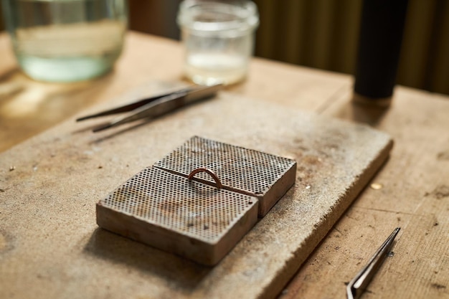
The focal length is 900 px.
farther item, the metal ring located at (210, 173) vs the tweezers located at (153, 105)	The tweezers.
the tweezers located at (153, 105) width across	17mm.
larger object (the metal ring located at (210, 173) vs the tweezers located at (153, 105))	The tweezers.
